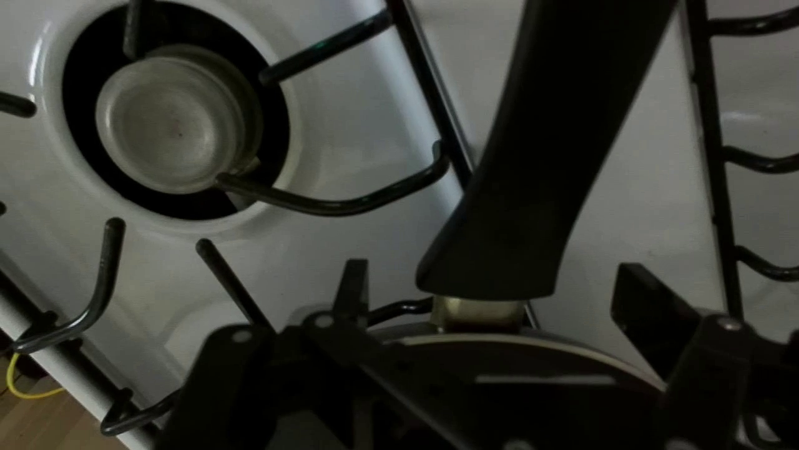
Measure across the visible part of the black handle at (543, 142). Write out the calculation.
Actual span ≈ 3.2 cm
Endpoints: (493, 122), (601, 166)
Span in the image = √((601 − 493)² + (166 − 122)²) = 117 px
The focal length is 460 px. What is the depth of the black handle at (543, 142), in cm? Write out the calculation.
Depth = focal length × actual span / span in the image = 460 × 3.2 / 117 = 12.6 cm
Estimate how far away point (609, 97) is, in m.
0.11
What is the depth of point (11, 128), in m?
0.21
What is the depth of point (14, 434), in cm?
124.0
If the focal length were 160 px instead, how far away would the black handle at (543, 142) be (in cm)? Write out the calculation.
Depth = focal length × actual span / span in the image = 160 × 3.2 / 117 = 4.4 cm
